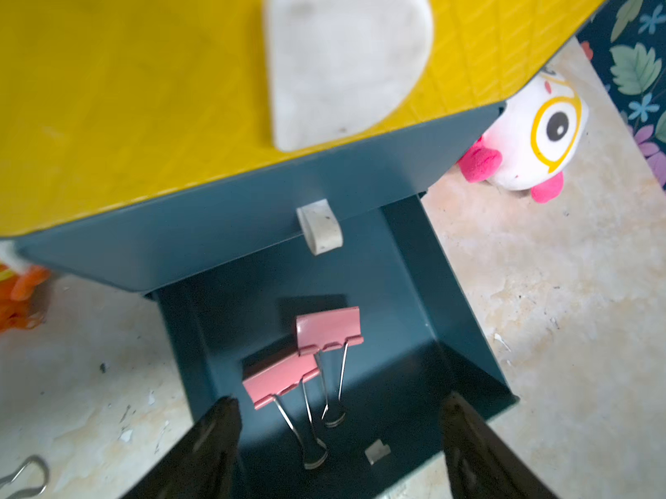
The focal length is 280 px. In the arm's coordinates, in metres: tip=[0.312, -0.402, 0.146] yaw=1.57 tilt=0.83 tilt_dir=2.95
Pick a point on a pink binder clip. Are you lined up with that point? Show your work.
Pink binder clip: pixel (295, 369)
Spot straight below the gripper: (312, 380)
Gap right in the picture ~ -0.014 m
Gap up in the picture ~ 0.007 m
Picture right, in the arm's axes = (cos(yaw), sin(yaw)) = (cos(1.57), sin(1.57)) = (0.001, 1.000)
Picture up, in the arm's axes = (-sin(yaw), cos(yaw)) = (-1.000, 0.001)
Move = gap right * picture right + gap up * picture up = -0.014 * (0.001, 1.000) + 0.007 * (-1.000, 0.001) = (-0.007, -0.014) m
New position = tip + move = (0.312, -0.402) + (-0.007, -0.014) = (0.305, -0.416) m
Length of the move = sqrt((-0.007)**2 + (-0.014)**2) = 0.016 m
Lined up (within 0.02 m)? 0.016 < 0.02, so yes
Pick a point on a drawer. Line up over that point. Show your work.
Drawer: pixel (231, 309)
Spot straight below the gripper: (312, 380)
Gap right in the picture ~ -0.065 m
Gap up in the picture ~ 0.048 m
Picture right, in the arm's axes = (cos(yaw), sin(yaw)) = (cos(1.57), sin(1.57)) = (0.001, 1.000)
Picture up, in the arm's axes = (-sin(yaw), cos(yaw)) = (-1.000, 0.001)
Move = gap right * picture right + gap up * picture up = -0.065 * (0.001, 1.000) + 0.048 * (-1.000, 0.001) = (-0.048, -0.065) m
New position = tip + move = (0.312, -0.402) + (-0.048, -0.065) = (0.264, -0.467) m
Length of the move = sqrt((-0.048)**2 + (-0.065)**2) = 0.081 m
Already lined up (within 0.02 m)? 0.081 >= 0.02, so no
